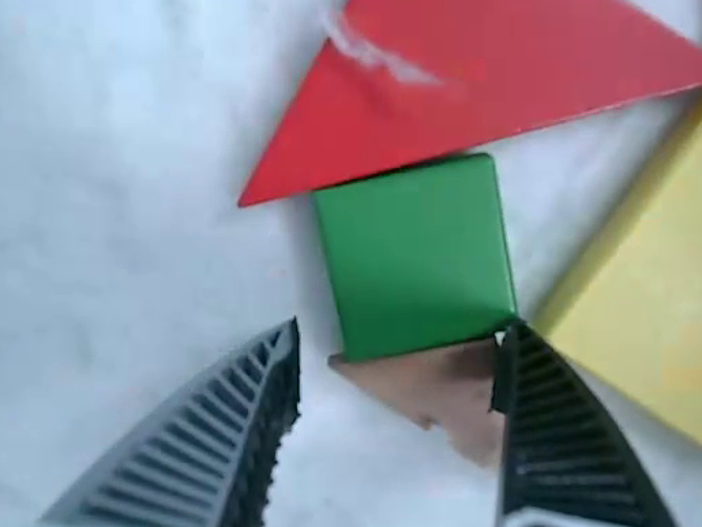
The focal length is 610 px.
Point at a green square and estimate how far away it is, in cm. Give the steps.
Position in the image: (416, 254)
Opposite edges: (401, 169), (436, 347)
Span in the image = √((436 - 401)² + (347 - 169)²) = 181 px
Real span ≈ 3.5 cm
Distance from the camera = focal length × real span / span in the image = 610 × 3.5 / 181 = 11.8 cm
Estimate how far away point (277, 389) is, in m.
0.106
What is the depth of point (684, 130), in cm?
11.7
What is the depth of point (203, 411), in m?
0.095
